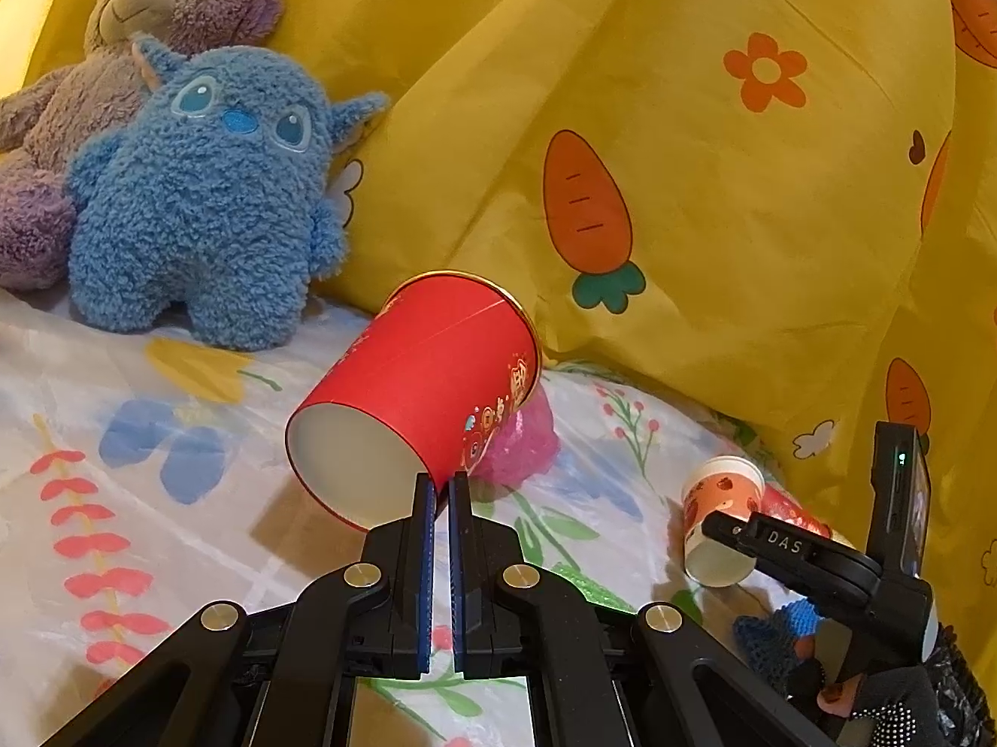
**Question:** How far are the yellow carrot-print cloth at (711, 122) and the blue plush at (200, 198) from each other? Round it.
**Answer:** 0.40 m

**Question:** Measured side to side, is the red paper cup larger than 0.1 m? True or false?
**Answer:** false

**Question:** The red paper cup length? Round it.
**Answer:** 0.10 m

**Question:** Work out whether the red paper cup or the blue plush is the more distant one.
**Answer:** the blue plush

